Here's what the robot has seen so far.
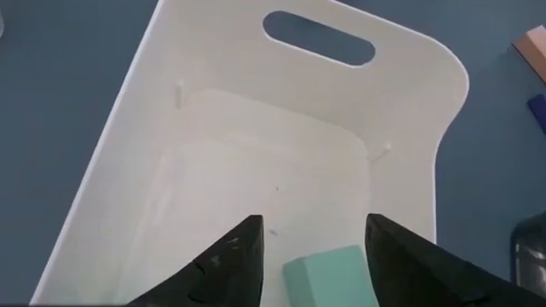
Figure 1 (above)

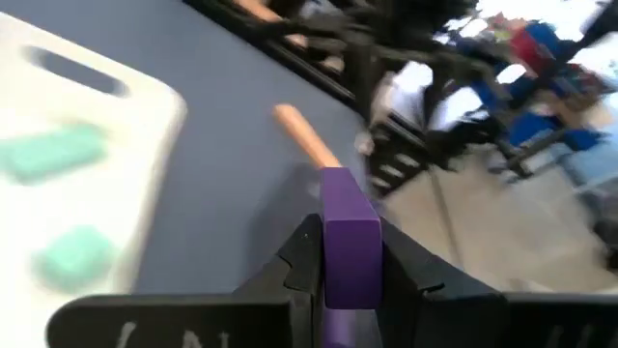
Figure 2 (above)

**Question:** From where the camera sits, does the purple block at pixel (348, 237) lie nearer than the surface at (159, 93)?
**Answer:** Yes.

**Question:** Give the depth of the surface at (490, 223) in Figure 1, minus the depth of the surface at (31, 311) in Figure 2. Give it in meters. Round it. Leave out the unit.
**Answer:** 0.05

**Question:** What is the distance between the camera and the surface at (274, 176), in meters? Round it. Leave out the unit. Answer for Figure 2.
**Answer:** 0.37

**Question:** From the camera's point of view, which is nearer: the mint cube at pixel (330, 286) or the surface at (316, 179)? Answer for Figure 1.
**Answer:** mint cube at pixel (330, 286)

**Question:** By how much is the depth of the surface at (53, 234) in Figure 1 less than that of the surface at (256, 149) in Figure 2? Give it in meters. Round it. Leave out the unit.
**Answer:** 0.21

